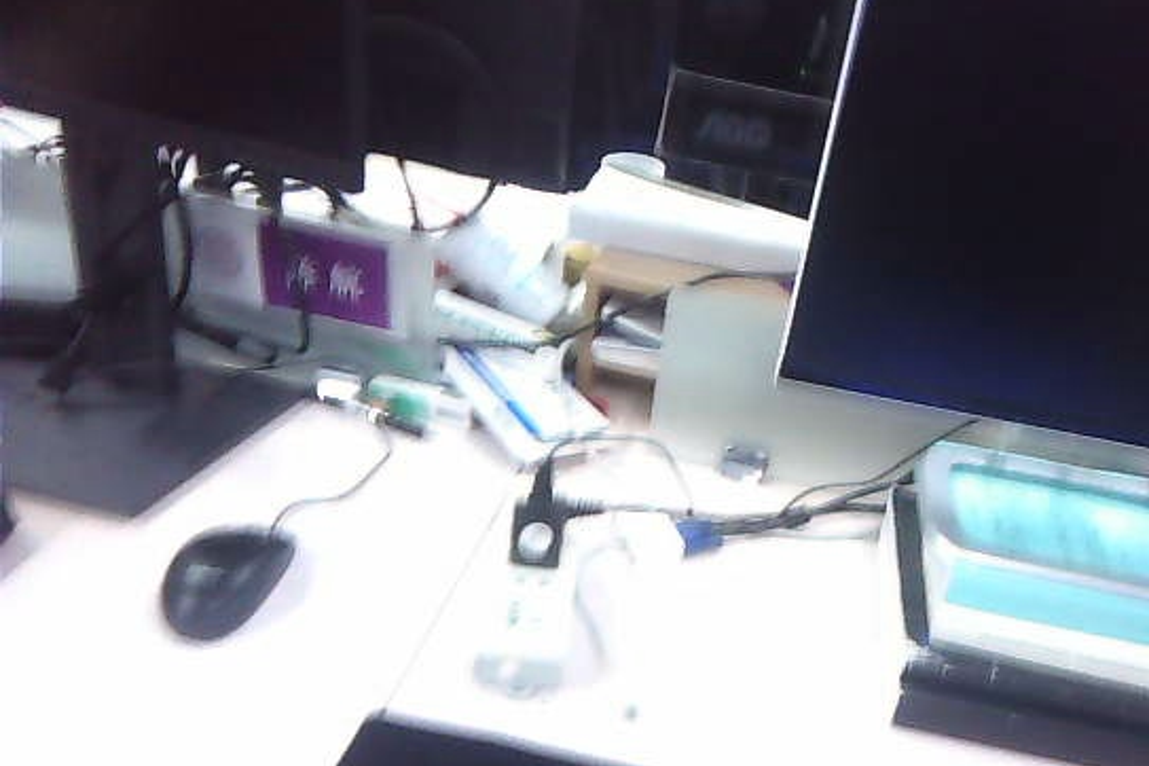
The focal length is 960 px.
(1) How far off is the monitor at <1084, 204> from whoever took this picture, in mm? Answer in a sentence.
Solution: The monitor at <1084, 204> is at a depth of 548 millimeters.
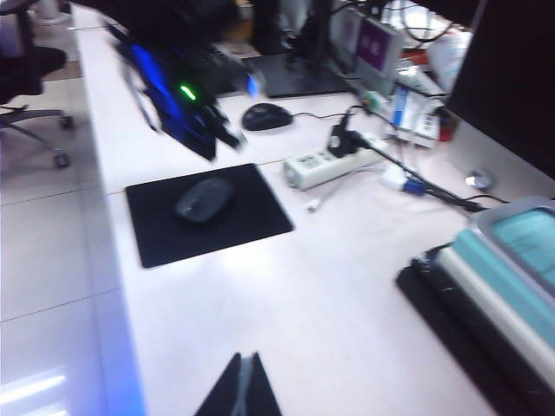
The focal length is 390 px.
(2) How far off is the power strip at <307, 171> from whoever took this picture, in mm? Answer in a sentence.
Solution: The power strip at <307, 171> is at a depth of 640 millimeters.
